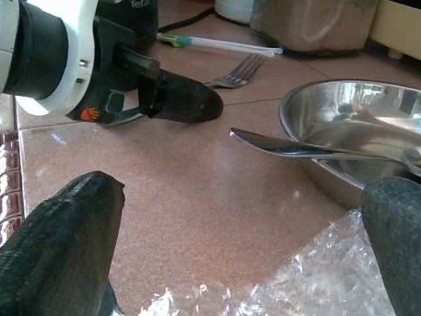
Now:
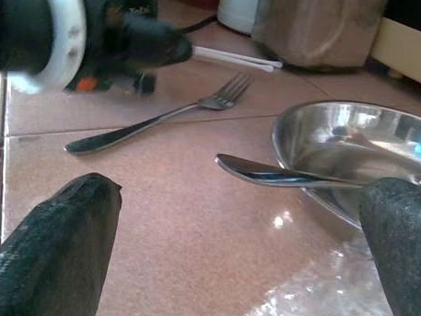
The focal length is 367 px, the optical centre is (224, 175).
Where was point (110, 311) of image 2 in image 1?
[135, 284]
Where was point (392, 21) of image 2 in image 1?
[390, 1]
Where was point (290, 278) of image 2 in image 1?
[310, 243]
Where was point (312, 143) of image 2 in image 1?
[319, 121]
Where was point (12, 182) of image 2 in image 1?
[30, 171]
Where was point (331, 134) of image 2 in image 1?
[337, 113]
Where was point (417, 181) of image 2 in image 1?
out of view
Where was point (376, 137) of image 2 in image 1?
[381, 113]
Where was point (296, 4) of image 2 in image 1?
out of view
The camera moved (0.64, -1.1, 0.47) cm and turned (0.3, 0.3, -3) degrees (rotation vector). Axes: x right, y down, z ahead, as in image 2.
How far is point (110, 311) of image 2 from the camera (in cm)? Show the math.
Match in image 1: (135, 284)
Lens distortion: small
With the camera's turn undone = (135, 284) rotated by (-0.3, -0.3, 3) degrees = (127, 281)
Parallax in y = 281 − 311 = -30 px
Pixels from centre = 281 − 175 = 106 px
Depth = (focal length × move down − pixels from centre × move ahead) / parallax = (367 × (-1.1) − 106 × 0.47) / (-30) = (-403.7 − 49.82) / (-30) = -453.52 / (-30) = 15.1 cm
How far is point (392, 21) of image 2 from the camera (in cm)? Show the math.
Match in image 1: (390, 1)
Lens distortion: small
With the camera's turn undone = (390, 1) rotated by (-0.3, -0.3, 3) degrees = (396, 13)
Parallax in y = 13 − 21 = -8 px, too small to triangulate
Estimated depth ≈ 40.0 cm
